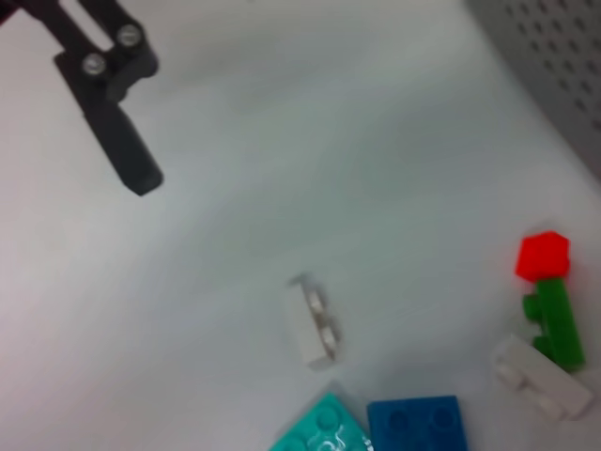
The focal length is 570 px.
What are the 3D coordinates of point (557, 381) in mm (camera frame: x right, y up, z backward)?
(90, -55, -207)

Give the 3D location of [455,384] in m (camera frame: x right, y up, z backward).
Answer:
(0.057, -0.059, -0.217)

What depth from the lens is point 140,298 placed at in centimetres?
26.3

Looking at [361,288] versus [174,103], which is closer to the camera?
[361,288]

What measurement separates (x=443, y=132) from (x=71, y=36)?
16.2cm

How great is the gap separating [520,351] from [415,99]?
0.125 meters

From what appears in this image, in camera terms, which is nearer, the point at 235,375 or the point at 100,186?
the point at 235,375

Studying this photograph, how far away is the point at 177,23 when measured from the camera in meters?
0.328

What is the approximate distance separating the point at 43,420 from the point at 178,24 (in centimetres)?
21.8

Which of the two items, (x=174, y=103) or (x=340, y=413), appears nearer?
(x=340, y=413)

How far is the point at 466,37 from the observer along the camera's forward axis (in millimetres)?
276

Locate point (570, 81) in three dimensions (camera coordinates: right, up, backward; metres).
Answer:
(0.093, 0.052, -0.202)

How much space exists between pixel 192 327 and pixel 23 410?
8.5cm

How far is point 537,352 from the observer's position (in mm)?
209

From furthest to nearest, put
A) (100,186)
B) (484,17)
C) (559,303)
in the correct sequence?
(100,186) > (484,17) > (559,303)

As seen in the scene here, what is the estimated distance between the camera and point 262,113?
0.288m

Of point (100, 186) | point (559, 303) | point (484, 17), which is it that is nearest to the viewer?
point (559, 303)

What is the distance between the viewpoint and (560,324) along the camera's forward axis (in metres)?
0.205

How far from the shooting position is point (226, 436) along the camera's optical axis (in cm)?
22.9

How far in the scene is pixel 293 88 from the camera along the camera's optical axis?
0.950 feet

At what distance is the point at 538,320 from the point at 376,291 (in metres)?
0.063

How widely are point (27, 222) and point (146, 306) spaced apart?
8.9 centimetres

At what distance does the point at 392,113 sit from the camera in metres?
0.270
